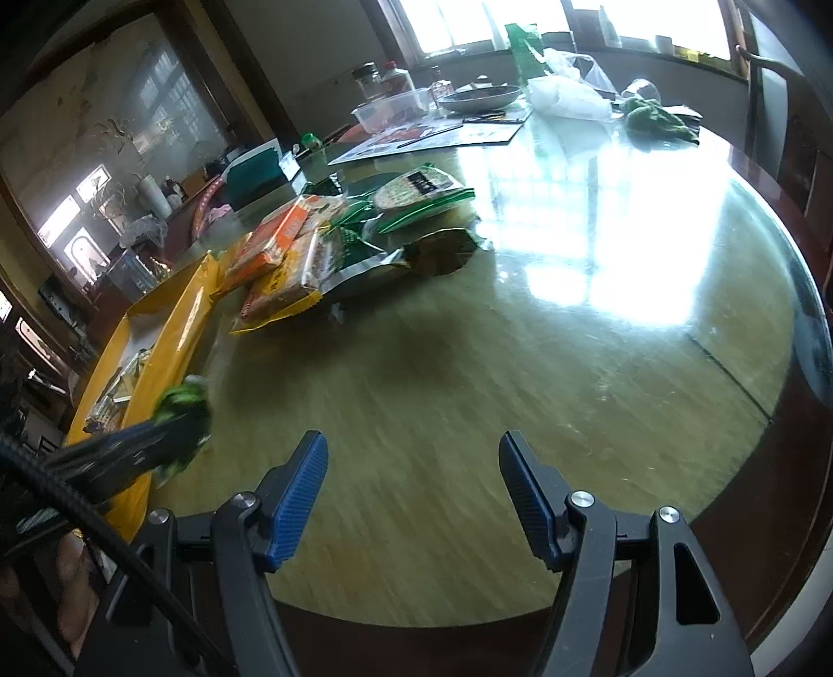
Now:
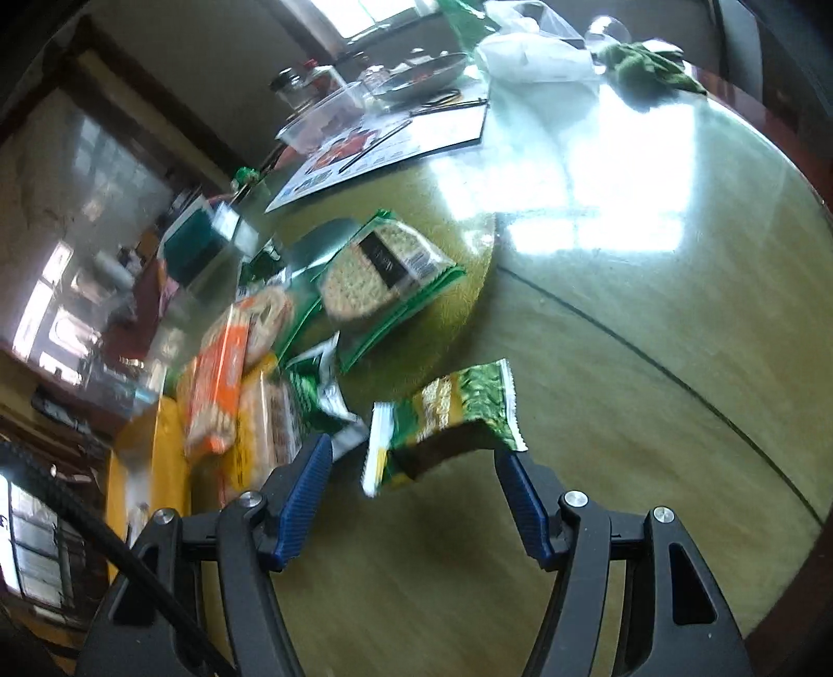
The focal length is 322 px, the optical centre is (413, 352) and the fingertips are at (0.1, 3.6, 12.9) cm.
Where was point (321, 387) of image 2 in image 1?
[362, 236]
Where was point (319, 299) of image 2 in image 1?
[370, 202]
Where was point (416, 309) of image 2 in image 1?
[438, 209]
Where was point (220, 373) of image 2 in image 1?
[280, 228]
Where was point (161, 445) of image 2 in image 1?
[194, 287]
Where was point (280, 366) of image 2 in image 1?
[332, 227]
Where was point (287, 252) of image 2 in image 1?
[345, 185]
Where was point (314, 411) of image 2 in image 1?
[354, 244]
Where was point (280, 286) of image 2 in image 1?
[338, 197]
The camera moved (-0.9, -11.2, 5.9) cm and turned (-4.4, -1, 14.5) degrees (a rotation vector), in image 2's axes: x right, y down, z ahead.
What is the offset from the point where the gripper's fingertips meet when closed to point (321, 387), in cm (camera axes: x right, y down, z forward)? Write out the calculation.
Match in image 1: (362, 236)
Lens distortion: small
Corrected for the turn = (362, 236) rotated by (4.4, 1, -14.5) degrees = (335, 224)
Parallax in y = 224 - 387 = -163 px
Pixels from centre = 224 - 352 = -128 px
Depth = (focal length · move down - pixels from centre · move ahead) / parallax = (322 · (-11.2) - (-128) · 5.9) / (-163) = (-3606.4 - (-755.2)) / (-163) = -2851.2 / (-163) = 17.5 cm
Right of the camera = (x - centre x) · depth / focal length = (321 - 413) · 17.5 / 322 = -5.0 cm
Down from the camera = (y - centre y) · depth / focal length = (387 - 352) · 17.5 / 322 = 1.9 cm
Offset = (right, down, depth) - fingertips = (-5.0, 1.9, 17.5) - (0.1, 3.6, 12.9) = (-5.1, -1.7, 4.6) cm
Between the fingers? no
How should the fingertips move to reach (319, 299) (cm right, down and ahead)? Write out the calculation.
Match in image 1: (370, 202)
Lens distortion: too large to triangulate
Depth ≈ 21.4 cm
Right of the camera ≈ -6.4 cm
Down from the camera ≈ -3.7 cm
Offset = (right, down, depth) - fingertips = (-6.4, -3.7, 21.4) - (0.1, 3.6, 12.9) = (-6.5, -7.3, 8.5) cm
Between the fingers? no
